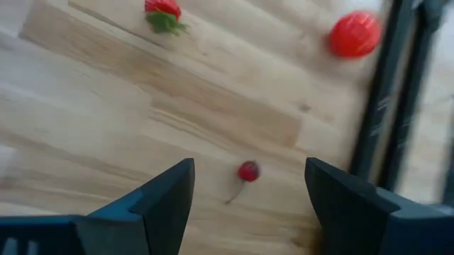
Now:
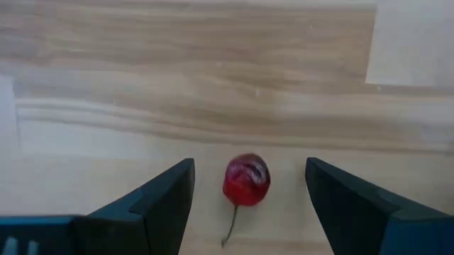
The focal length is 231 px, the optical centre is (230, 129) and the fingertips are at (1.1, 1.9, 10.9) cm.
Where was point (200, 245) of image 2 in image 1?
[209, 202]
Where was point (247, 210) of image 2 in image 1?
[248, 184]
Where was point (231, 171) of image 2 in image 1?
[247, 163]
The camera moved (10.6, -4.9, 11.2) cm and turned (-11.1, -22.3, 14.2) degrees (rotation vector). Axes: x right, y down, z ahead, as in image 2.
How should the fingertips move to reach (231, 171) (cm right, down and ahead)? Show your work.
Same point in image 1: (247, 163)
Lens distortion: small
With the camera's turn undone = (247, 163) rotated by (11.1, 22.3, -14.2) degrees = (347, 101)
Parallax in x = 347 - 231 = 116 px
Pixels from centre = 347 - 230 = 117 px
Depth = (focal length × move right - pixels from centre × move ahead) / parallax = (231 × 10.6 - 117 × 11.2) / 116 = (2448.6 - 1310.4) / 116 = 1138.2 / 116 = 9.8 cm
Right of the camera = (x - centre x) × depth / focal length = (231 - 230) × 9.8 / 231 = 0.0 cm
Down from the camera = (y - centre y) × depth / focal length = (171 - 129) × 9.8 / 231 = 1.8 cm
Offset = (right, down, depth) - fingertips = (0.0, 1.8, 9.8) - (1.1, 1.9, 10.9) = (-1.1, -0.1, -1.1) cm
Between the fingers? yes
